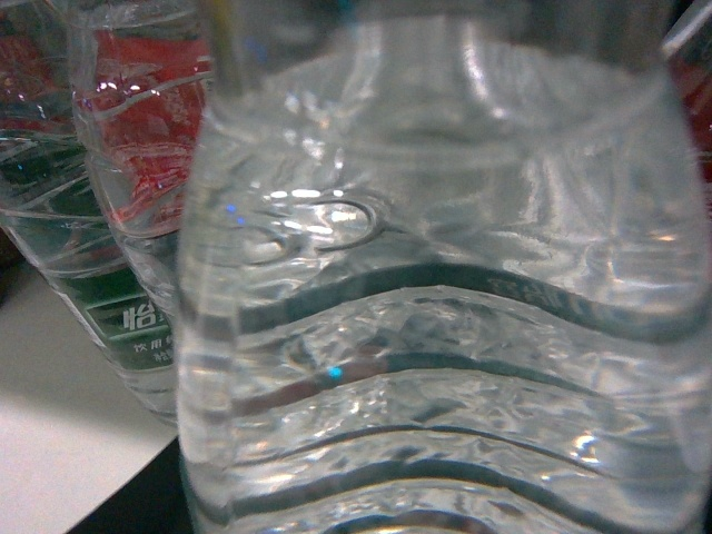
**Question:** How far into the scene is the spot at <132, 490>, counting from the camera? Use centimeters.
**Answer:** 7.0 cm

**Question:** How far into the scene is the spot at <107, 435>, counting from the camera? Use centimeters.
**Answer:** 23.4 cm

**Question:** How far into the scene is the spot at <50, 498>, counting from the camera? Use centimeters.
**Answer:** 21.3 cm

